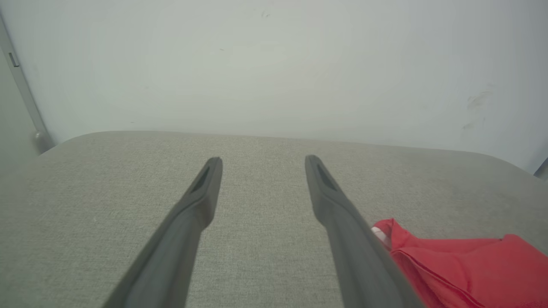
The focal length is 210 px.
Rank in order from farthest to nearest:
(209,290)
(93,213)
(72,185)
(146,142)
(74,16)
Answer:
(74,16), (146,142), (72,185), (93,213), (209,290)

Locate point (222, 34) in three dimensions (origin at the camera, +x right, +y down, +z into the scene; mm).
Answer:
(-131, -286, 536)

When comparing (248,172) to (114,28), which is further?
(114,28)

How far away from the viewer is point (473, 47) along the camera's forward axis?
597 mm

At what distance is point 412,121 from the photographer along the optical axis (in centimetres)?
69.4

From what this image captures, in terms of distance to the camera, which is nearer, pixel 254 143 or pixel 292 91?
pixel 254 143

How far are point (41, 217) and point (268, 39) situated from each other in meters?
0.547

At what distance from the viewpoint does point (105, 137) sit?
0.422 meters

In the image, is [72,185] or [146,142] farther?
[146,142]

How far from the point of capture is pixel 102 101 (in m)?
0.600

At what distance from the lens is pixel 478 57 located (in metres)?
0.612

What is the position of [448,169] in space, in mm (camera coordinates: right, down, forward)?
(358, 48, 424)

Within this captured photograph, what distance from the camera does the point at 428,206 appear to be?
0.312 m

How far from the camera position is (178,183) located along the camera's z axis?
0.300m

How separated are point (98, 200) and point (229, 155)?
197 millimetres

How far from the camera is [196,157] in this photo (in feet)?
1.205

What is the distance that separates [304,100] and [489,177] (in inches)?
18.12

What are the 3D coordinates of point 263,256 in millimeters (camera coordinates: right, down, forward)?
(-12, 115, 219)

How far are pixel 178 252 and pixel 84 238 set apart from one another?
0.771ft

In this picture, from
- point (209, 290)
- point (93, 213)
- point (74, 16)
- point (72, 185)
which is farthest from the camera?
point (74, 16)

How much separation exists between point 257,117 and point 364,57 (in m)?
0.348

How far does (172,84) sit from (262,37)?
0.280 metres

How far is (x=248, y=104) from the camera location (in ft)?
2.049
